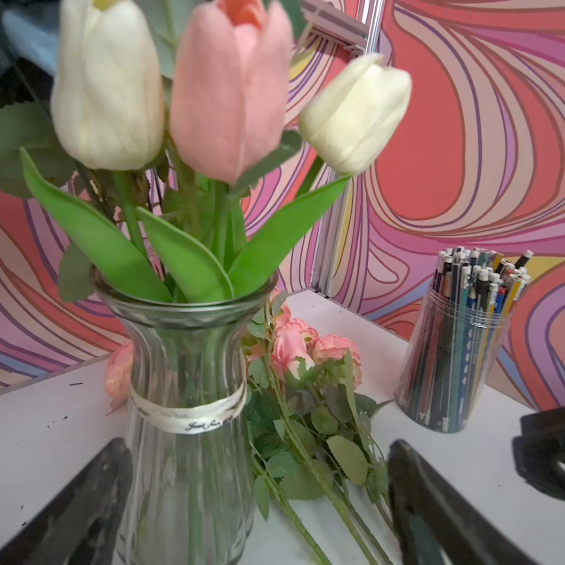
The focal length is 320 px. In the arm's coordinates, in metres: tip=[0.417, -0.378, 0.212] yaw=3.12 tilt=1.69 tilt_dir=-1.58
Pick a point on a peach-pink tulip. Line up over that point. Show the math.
Peach-pink tulip: pixel (231, 71)
Spot straight below the gripper: below the picture
Gap right in the picture ≈ -0.016 m
Gap up in the picture ≈ 0.015 m
Picture right, in the arm's axes = (cos(yaw), sin(yaw)) = (cos(3.12), sin(3.12)) = (-1.000, 0.022)
Picture up, in the arm's axes = (-sin(yaw), cos(yaw)) = (-0.022, -1.000)
Move = gap right × picture right + gap up × picture up = -0.016 × (-1.000, 0.022) + 0.015 × (-0.022, -1.000) = (0.016, -0.015) m
Target = tip + move = (0.417, -0.378) + (0.016, -0.015) = (0.433, -0.393) m
Length of the move = √(0.016² + (-0.015)²) = 0.022 m
Lined up before the move (within 0.02 m)? 0.022 ≥ 0.02, so no
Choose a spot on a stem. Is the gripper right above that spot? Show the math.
Stem: pixel (122, 183)
Spot straight below the gripper: below the picture
Gap right in the picture ≈ -0.055 m
Gap up in the picture ≈ 0.043 m
Picture right, in the arm's axes = (cos(yaw), sin(yaw)) = (cos(3.12), sin(3.12)) = (-1.000, 0.022)
Picture up, in the arm's axes = (-sin(yaw), cos(yaw)) = (-0.022, -1.000)
Move = gap right × picture right + gap up × picture up = -0.055 × (-1.000, 0.022) + 0.043 × (-0.022, -1.000) = (0.054, -0.044) m
Target = tip + move = (0.417, -0.378) + (0.054, -0.044) = (0.471, -0.422) m
Length of the move = √(0.054² + (-0.044)²) = 0.070 m
Lined up (within 0.02 m)? 0.070 ≥ 0.02, so no
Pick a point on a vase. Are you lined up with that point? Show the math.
Vase: pixel (188, 514)
Spot straight below the gripper: below the picture
Gap right in the picture ≈ -0.030 m
Gap up in the picture ≈ 0.072 m
Picture right, in the arm's axes = (cos(yaw), sin(yaw)) = (cos(3.12), sin(3.12)) = (-1.000, 0.022)
Picture up, in the arm's axes = (-sin(yaw), cos(yaw)) = (-0.022, -1.000)
Move = gap right × picture right + gap up × picture up = -0.030 × (-1.000, 0.022) + 0.072 × (-0.022, -1.000) = (0.028, -0.073) m
Target = tip + move = (0.417, -0.378) + (0.028, -0.073) = (0.445, -0.451) m
Length of the move = √(0.028² + (-0.073)²) = 0.078 m
Lined up (within 0.02 m)? 0.078 ≥ 0.02, so no
